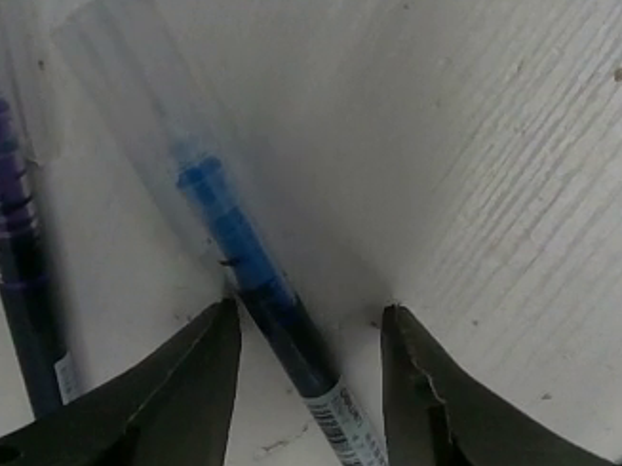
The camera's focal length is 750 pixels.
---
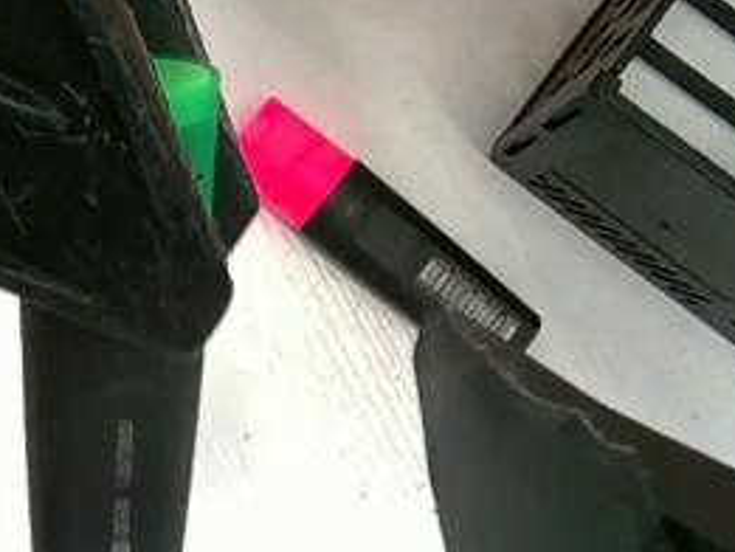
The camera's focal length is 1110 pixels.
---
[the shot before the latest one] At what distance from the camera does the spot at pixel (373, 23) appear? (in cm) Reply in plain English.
I'd estimate 12.2 cm.
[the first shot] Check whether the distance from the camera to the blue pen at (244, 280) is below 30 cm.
Yes.
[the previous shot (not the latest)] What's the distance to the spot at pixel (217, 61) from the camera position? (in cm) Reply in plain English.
Approximately 12.5 cm.
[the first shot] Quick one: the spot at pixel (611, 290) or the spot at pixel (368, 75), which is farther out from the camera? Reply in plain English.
The spot at pixel (611, 290), by depth.
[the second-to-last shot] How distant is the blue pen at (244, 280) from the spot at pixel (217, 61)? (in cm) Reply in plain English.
The distance is about 4.1 cm.
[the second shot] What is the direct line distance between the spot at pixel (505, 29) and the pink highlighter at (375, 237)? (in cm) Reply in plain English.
It's about 8.2 cm.
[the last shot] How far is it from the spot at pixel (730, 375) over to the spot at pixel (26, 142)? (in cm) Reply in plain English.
The distance is about 27.9 cm.
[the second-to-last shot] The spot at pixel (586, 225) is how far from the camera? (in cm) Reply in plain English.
Looks like 14.1 cm.
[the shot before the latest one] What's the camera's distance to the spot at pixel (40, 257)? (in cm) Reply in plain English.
Depth: 13.8 cm.
